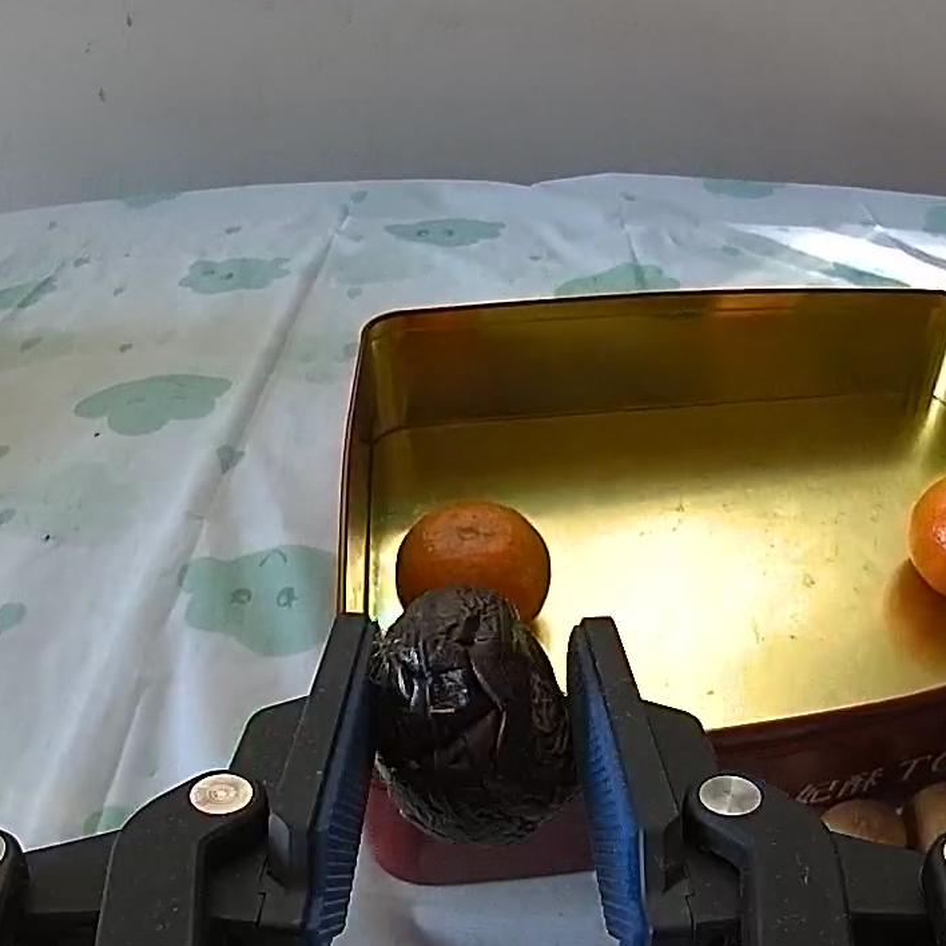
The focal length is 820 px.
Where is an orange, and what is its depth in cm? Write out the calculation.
Position in the image: (492, 547)
Opposite edges: (399, 547), (549, 566)
Span in the image = √((549 - 399)² + (566 - 547)²) = 151 px
Physical span ≈ 3.9 cm
Distance = focal length · physical span / span in the image = 820 · 3.9 / 151 = 21.2 cm
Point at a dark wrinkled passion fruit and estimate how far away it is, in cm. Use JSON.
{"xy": [477, 764], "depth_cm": 10.0}
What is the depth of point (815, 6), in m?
0.55
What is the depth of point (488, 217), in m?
0.48
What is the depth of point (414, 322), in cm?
27.8
